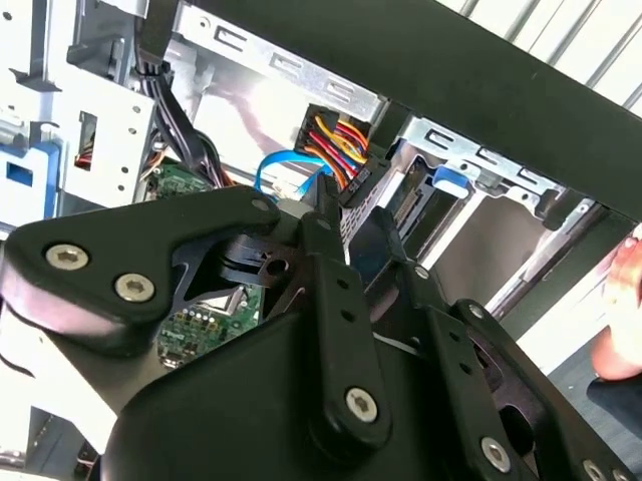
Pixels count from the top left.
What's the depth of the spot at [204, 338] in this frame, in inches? 17.6 inches
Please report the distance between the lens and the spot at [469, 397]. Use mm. 80 millimetres
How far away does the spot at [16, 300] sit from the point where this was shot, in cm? 6.7 centimetres
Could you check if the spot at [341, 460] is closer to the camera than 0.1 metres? yes
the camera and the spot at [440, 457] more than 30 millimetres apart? yes
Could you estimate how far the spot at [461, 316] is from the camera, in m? 0.117 metres
